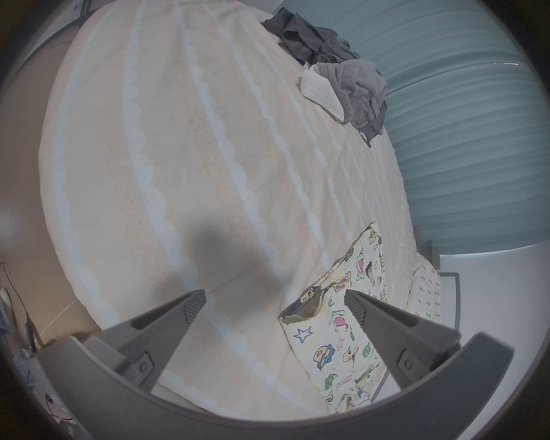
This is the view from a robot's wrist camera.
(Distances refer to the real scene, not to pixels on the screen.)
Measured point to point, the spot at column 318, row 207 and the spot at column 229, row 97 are eighteen centimetres apart.
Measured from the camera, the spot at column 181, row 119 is eleven centimetres away.
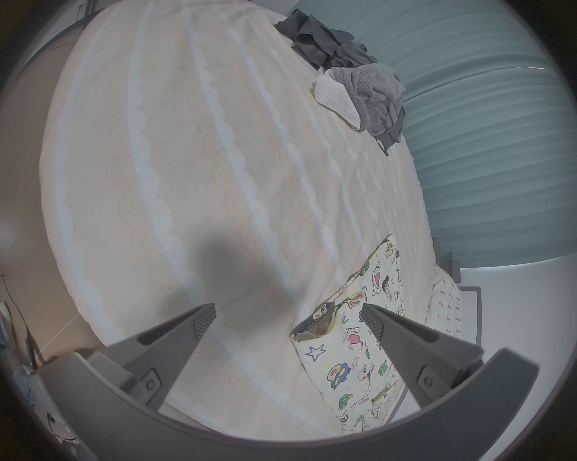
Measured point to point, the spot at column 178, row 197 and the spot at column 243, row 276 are eight centimetres apart.
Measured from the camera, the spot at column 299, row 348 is fourteen centimetres away.
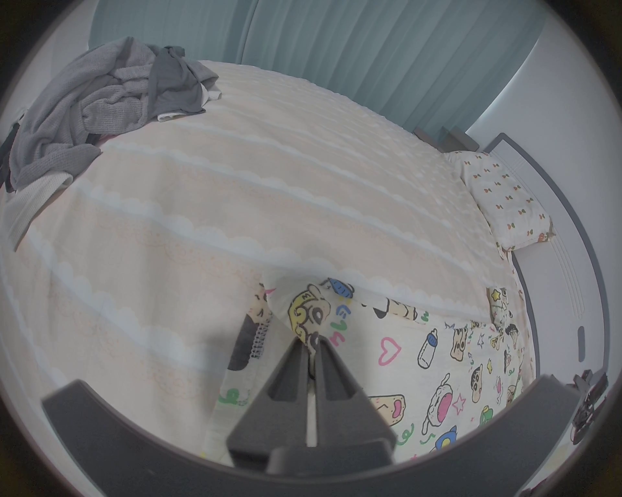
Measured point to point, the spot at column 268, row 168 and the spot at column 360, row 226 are twelve centimetres apart.
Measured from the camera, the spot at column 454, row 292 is eighteen centimetres away.
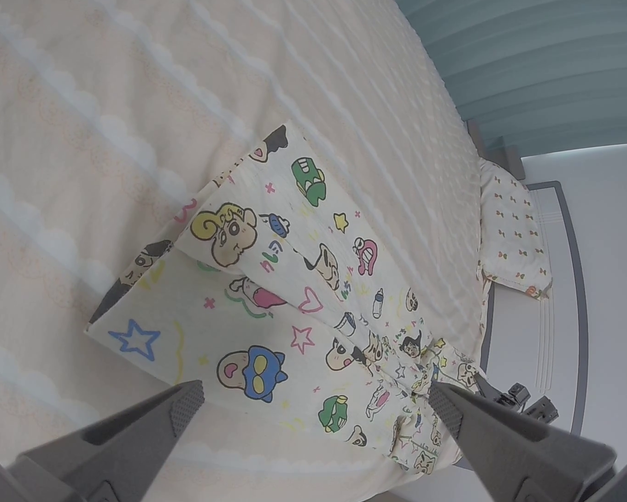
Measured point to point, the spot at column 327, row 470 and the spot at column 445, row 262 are forty-seven centimetres apart.
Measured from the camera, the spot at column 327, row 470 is twenty-one centimetres away.
